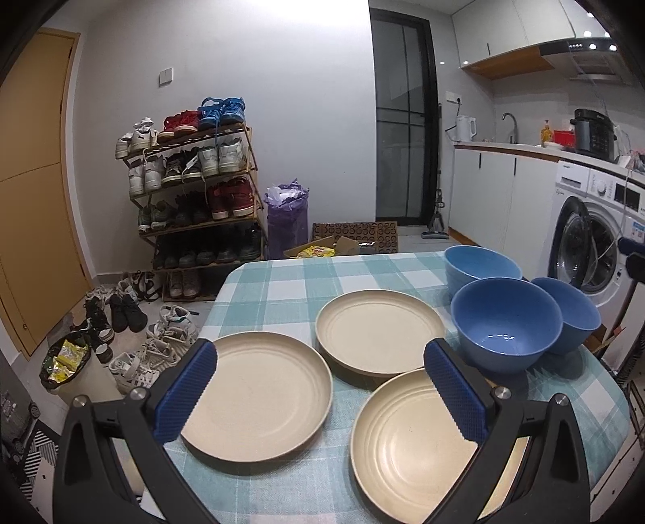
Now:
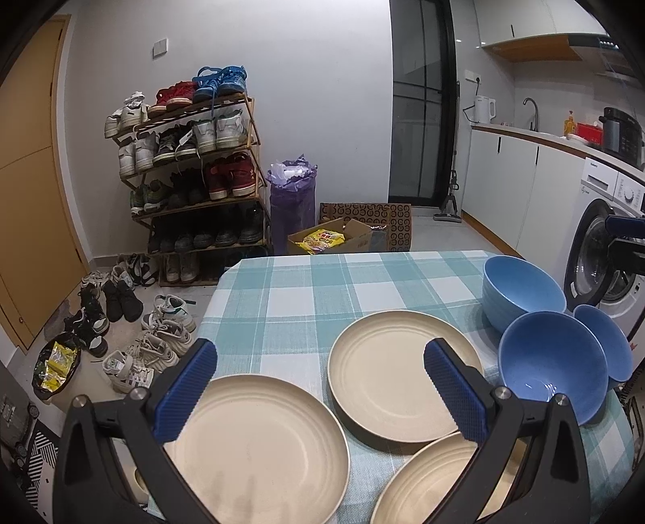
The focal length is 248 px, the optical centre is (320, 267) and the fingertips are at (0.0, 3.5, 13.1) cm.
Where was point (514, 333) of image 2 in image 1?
[467, 295]
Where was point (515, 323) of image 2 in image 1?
[468, 286]
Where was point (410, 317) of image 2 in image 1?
[384, 294]
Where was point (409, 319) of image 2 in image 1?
[384, 297]
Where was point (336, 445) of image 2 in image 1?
[322, 379]
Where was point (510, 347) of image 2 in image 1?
[465, 307]
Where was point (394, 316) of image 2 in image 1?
[371, 294]
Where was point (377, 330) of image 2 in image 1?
[356, 305]
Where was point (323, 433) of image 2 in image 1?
[312, 373]
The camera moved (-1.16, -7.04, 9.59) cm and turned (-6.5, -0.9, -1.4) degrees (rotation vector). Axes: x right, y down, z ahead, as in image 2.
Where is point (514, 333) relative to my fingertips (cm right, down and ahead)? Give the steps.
Match in image 1: (467, 295)
Lens distortion: too large to triangulate
Depth ≈ 22.6 cm
Right of the camera ≈ 23.6 cm
Down from the camera ≈ 8.1 cm
From the fingertips = (right, down, depth) − fingertips = (23.6, 8.1, 22.6) − (0.0, 3.5, 13.1) = (23.6, 4.6, 9.5) cm
Is that point where the fingertips would close? no
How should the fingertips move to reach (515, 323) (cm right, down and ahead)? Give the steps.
Match in image 1: (468, 286)
Lens distortion: too large to triangulate
Depth ≈ 22.6 cm
Right of the camera ≈ 23.6 cm
Down from the camera ≈ 6.7 cm
From the fingertips = (right, down, depth) − fingertips = (23.6, 6.7, 22.6) − (0.0, 3.5, 13.1) = (23.6, 3.2, 9.5) cm
Is that point where the fingertips would close? no
